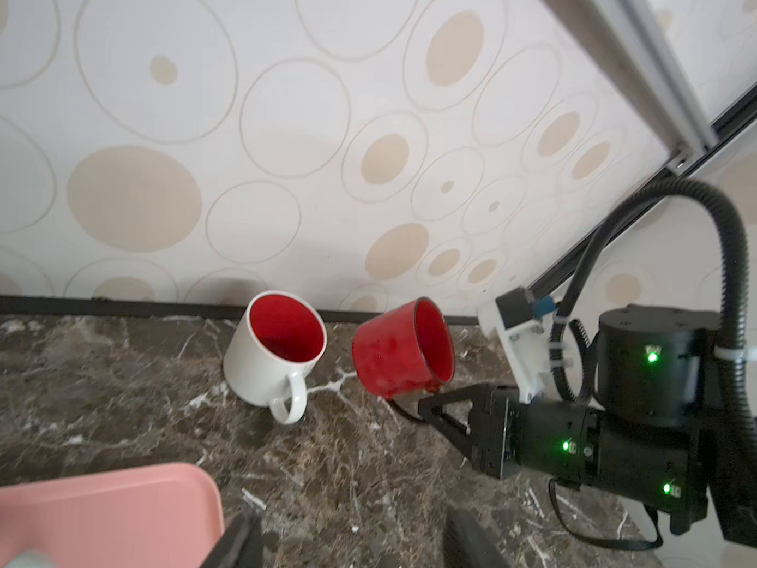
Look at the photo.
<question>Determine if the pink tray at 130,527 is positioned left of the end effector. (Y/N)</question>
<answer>Y.</answer>
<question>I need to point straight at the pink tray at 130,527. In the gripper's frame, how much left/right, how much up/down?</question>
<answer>To line the gripper up with the pink tray at 130,527 in its own frame, it should move 6.2 in left and 6.1 in down.</answer>
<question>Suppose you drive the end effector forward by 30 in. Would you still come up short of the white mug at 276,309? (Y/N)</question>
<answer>N.</answer>
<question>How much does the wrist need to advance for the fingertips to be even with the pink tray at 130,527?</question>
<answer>It's 4.5 in.</answer>
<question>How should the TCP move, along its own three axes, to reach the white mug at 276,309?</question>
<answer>The TCP reaches the white mug at 276,309 after a tool-frame translation of 3.0 in left, 2.8 in down and 11.3 in forward.</answer>
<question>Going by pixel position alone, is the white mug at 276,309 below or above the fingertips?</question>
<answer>The white mug at 276,309 appears above the fingertips in the image.</answer>
